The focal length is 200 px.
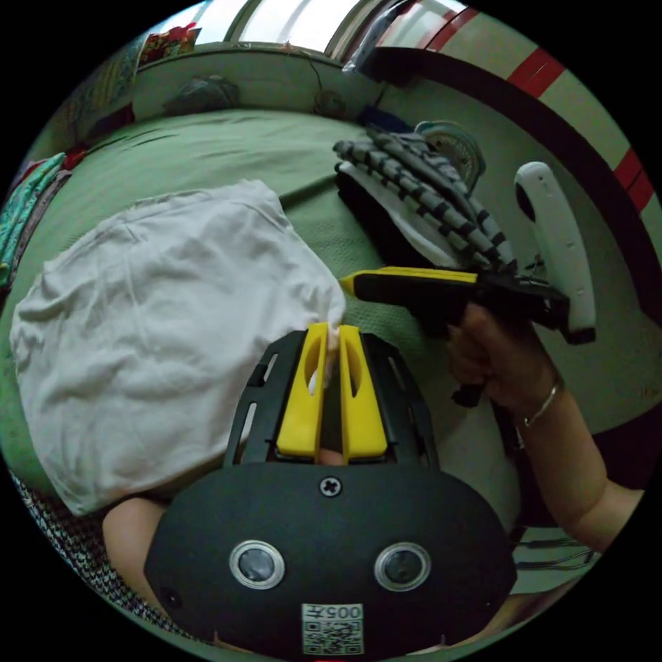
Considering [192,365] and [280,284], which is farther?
[280,284]

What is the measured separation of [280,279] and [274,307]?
0.05 metres

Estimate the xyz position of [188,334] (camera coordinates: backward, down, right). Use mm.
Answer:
(-202, 2, -172)

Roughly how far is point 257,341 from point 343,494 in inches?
8.02

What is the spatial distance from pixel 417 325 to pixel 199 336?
340 mm

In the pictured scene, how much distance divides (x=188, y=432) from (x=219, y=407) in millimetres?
51

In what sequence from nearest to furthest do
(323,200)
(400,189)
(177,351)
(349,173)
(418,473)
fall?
(418,473) → (177,351) → (400,189) → (349,173) → (323,200)

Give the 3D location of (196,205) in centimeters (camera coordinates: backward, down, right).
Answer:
(-27.2, -23.3, -24.7)

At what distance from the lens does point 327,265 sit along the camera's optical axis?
322mm

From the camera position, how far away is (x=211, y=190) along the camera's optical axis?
291mm

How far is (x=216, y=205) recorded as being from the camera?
283 mm

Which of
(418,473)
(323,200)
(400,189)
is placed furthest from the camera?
(323,200)

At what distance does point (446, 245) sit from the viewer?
0.23 metres

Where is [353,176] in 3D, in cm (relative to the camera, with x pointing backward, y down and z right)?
(-32.2, -30.6, 4.2)

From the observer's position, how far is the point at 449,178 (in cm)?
23.3

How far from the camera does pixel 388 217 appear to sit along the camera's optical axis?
30.3 centimetres

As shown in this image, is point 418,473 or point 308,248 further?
point 308,248

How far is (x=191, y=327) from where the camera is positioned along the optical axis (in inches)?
8.14

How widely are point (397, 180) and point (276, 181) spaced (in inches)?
10.67

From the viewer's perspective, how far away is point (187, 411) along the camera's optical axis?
172 millimetres

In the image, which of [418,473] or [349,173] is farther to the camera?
[349,173]

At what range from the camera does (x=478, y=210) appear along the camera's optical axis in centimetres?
21.5

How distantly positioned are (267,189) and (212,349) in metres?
0.33
